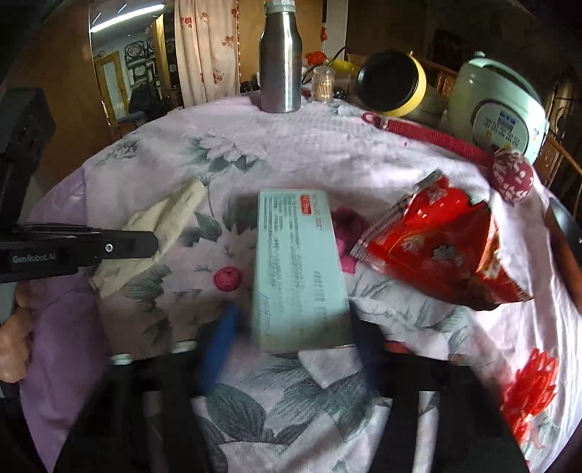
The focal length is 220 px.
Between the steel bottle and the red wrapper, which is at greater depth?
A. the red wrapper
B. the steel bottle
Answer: B
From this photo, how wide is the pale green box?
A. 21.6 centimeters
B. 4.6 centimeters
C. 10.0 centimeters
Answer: B
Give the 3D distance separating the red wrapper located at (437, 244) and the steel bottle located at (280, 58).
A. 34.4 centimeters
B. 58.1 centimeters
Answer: A
